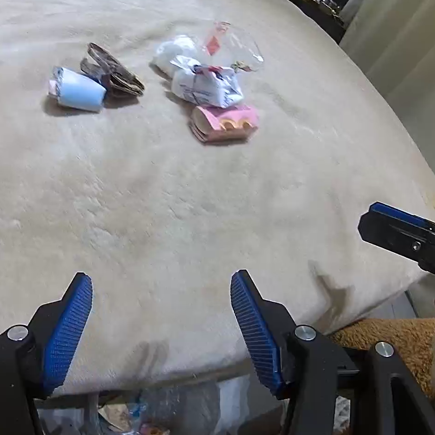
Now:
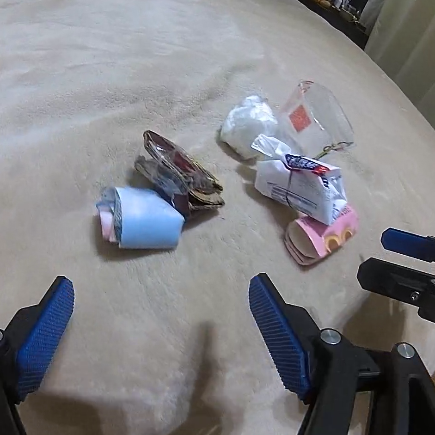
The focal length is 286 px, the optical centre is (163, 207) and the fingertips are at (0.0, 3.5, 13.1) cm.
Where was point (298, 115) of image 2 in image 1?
[212, 44]
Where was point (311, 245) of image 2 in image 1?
[208, 124]
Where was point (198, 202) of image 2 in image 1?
[118, 83]
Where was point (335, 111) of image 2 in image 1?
[247, 44]
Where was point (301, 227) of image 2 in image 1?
[201, 111]
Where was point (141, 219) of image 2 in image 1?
[75, 86]
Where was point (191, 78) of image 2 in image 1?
[138, 24]
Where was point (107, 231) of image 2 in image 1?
[51, 89]
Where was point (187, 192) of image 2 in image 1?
[110, 73]
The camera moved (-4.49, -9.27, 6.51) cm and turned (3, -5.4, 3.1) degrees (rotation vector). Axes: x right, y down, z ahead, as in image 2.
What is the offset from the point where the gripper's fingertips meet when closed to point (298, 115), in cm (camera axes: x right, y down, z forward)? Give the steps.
Same point in image 1: (212, 44)
Lens distortion: too large to triangulate
Estimated depth ≈ 21.7 cm
Right of the camera ≈ 11.6 cm
Down from the camera ≈ -7.9 cm
Offset = (right, down, depth) - fingertips = (11.6, -7.9, 21.7) - (0.0, 3.5, 13.1) = (11.6, -11.4, 8.6) cm
Between the fingers? no
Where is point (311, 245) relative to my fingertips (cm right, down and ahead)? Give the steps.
Same point in image 1: (208, 124)
Lens distortion: too large to triangulate
Estimated depth ≈ 18.1 cm
Right of the camera ≈ 10.4 cm
Down from the camera ≈ 2.6 cm
Offset = (right, down, depth) - fingertips = (10.4, 2.6, 18.1) - (0.0, 3.5, 13.1) = (10.4, -0.9, 5.0) cm
Between the fingers? no
